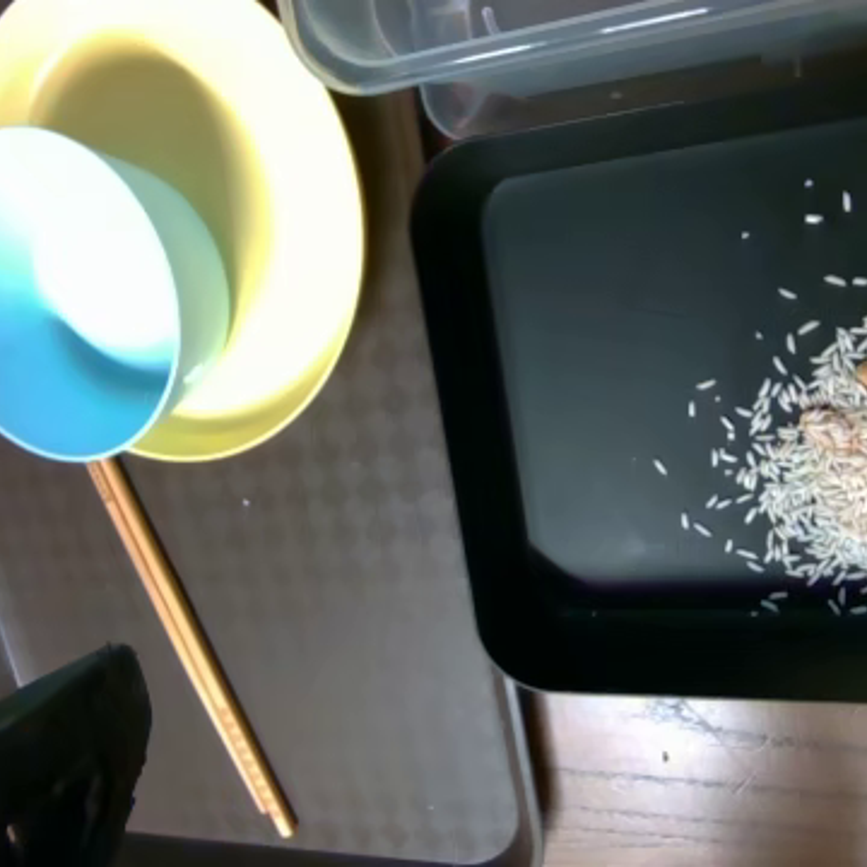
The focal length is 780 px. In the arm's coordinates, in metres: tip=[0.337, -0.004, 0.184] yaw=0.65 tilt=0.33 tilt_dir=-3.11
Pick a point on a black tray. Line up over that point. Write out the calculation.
Black tray: at (603, 280)
Going straight down, the gripper lands at: (670, 404)
Offset right in the picture ≈ -0.024 m
Offset up in the picture ≈ 0.042 m
Picture right, in the arm's axes = (cos(yaw), sin(yaw)) = (cos(0.65), sin(0.65)) = (0.796, 0.605)
Picture up, in the arm's axes = (-sin(yaw), cos(yaw)) = (-0.605, 0.796)
Move = offset right × picture right + offset up × picture up = -0.024 × (0.796, 0.605) + 0.042 × (-0.605, 0.796) = (-0.045, 0.019) m
New position = tip + move = (0.337, -0.004) + (-0.045, 0.019) = (0.292, 0.015) m
Length of the move = √((-0.045)² + 0.019²) = 0.049 m
Already lined up (within 0.02 m)? 0.049 ≥ 0.02, so no
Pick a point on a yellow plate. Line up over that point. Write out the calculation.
Yellow plate: at (169, 80)
Going straight down, the gripper lands at: (670, 404)
Offset right in the picture ≈ -0.193 m
Offset up in the picture ≈ 0.114 m
Picture right, in the arm's axes = (cos(yaw), sin(yaw)) = (cos(0.65), sin(0.65)) = (0.796, 0.605)
Picture up, in the arm's axes = (-sin(yaw), cos(yaw)) = (-0.605, 0.796)
Move = offset right × picture right + offset up × picture up = -0.193 × (0.796, 0.605) + 0.114 × (-0.605, 0.796) = (-0.223, -0.026) m
New position = tip + move = (0.337, -0.004) + (-0.223, -0.026) = (0.114, -0.030) m
Length of the move = √((-0.223)² + (-0.026)²) = 0.225 m
Already lined up (within 0.02 m)? 0.225 ≥ 0.02, so no
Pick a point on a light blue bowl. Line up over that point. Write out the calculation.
Light blue bowl: at (66, 254)
Going straight down, the gripper lands at: (670, 404)
Offset right in the picture ≈ -0.254 m
Offset up in the picture ≈ 0.049 m
Picture right, in the arm's axes = (cos(yaw), sin(yaw)) = (cos(0.65), sin(0.65)) = (0.796, 0.605)
Picture up, in the arm's axes = (-sin(yaw), cos(yaw)) = (-0.605, 0.796)
Move = offset right × picture right + offset up × picture up = -0.254 × (0.796, 0.605) + 0.049 × (-0.605, 0.796) = (-0.232, -0.115) m
New position = tip + move = (0.337, -0.004) + (-0.232, -0.115) = (0.105, -0.119) m
Length of the move = √((-0.232)² + (-0.115)²) = 0.259 m
Already lined up (within 0.02 m)? 0.259 ≥ 0.02, so no
